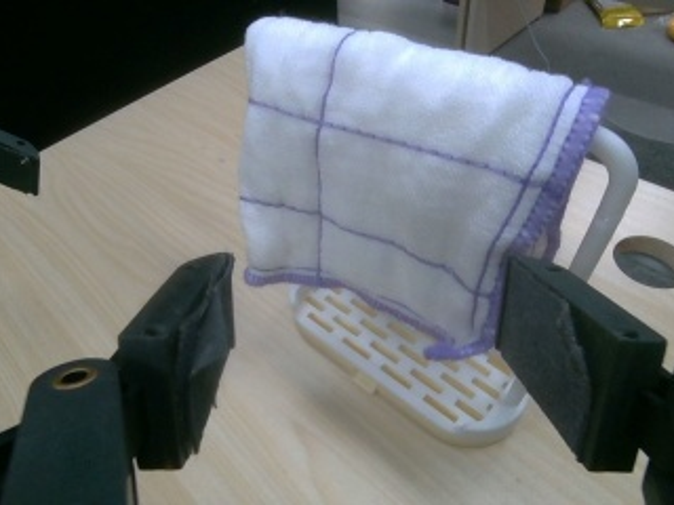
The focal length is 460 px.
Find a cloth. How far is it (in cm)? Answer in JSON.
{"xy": [415, 142], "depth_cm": 15.3}
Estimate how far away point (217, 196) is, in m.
0.428
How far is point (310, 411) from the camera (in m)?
0.284
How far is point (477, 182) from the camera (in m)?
0.144
